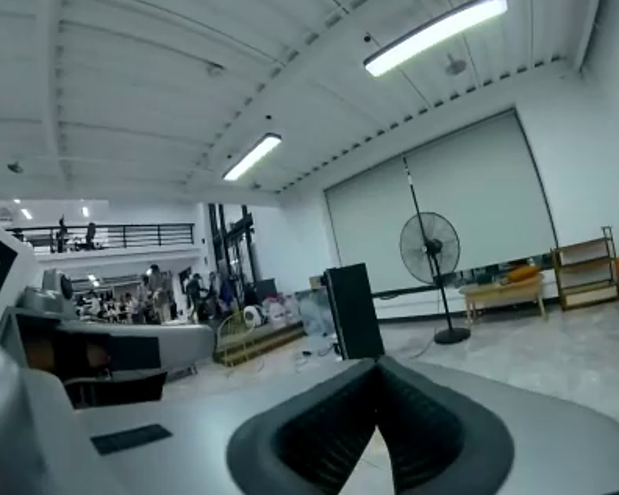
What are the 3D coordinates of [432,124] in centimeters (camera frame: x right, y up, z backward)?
(158.1, 171.5, -267.4)

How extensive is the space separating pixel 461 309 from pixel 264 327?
3265mm

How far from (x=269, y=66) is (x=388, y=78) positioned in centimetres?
121.0

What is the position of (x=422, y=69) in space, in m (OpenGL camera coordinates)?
(1.061, 1.888, -1.899)

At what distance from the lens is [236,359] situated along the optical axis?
10.934 ft

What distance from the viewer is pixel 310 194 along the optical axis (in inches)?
175.75

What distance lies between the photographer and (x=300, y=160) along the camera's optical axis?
3.786m

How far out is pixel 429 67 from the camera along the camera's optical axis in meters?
1.866

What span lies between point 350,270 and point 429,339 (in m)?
1.237

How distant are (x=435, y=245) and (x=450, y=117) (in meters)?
1.822

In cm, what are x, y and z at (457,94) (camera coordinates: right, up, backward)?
(174.5, 198.6, -225.4)

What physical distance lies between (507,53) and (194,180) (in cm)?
460.1

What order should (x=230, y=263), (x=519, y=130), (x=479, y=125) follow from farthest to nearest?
(x=230, y=263), (x=479, y=125), (x=519, y=130)

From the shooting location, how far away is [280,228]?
5.183 meters

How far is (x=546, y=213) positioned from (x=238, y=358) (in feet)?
14.926

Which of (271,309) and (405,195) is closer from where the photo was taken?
(405,195)

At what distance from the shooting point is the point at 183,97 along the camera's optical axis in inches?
80.61

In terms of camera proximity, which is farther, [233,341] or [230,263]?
[230,263]

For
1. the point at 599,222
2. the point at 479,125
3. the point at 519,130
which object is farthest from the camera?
the point at 479,125

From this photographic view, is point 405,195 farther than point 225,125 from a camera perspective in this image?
Yes

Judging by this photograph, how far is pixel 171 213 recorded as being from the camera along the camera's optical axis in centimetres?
809.6

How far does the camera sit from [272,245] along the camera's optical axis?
214.70 inches

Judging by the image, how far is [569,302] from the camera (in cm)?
144.9
